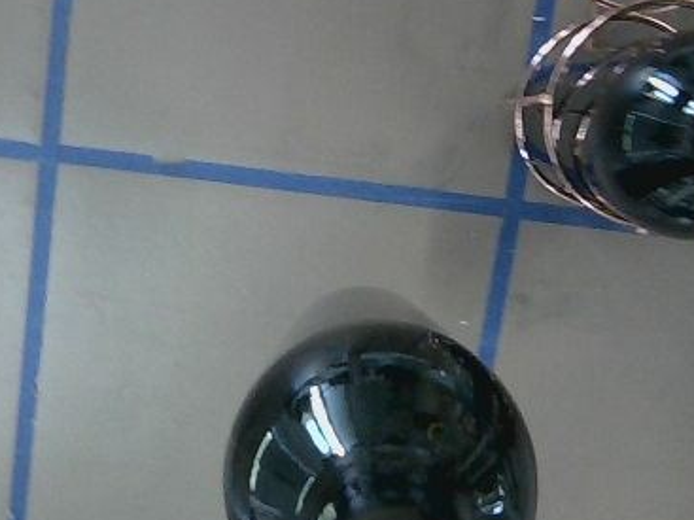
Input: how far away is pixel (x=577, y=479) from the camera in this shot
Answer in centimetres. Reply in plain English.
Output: Depth: 48.7 centimetres.
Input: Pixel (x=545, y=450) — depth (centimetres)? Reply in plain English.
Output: Roughly 48.4 centimetres from the viewpoint.
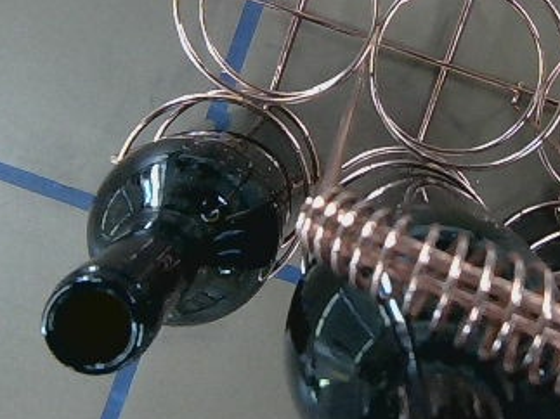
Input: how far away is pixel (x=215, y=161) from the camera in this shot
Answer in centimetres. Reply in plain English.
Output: Depth: 29.7 centimetres.
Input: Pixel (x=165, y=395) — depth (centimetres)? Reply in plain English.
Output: Roughly 49.6 centimetres from the viewpoint.
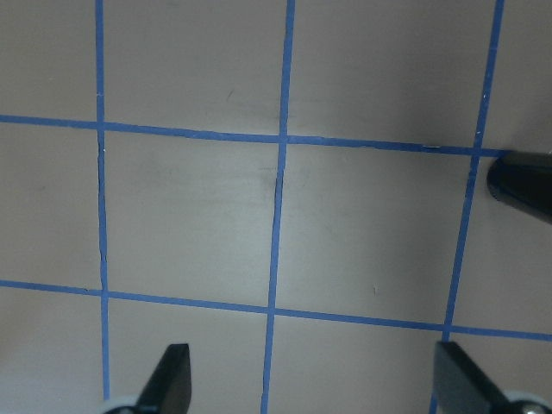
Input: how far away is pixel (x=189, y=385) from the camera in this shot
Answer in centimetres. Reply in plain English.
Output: Depth: 14.5 centimetres.
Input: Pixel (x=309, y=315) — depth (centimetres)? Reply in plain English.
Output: Roughly 55.5 centimetres from the viewpoint.
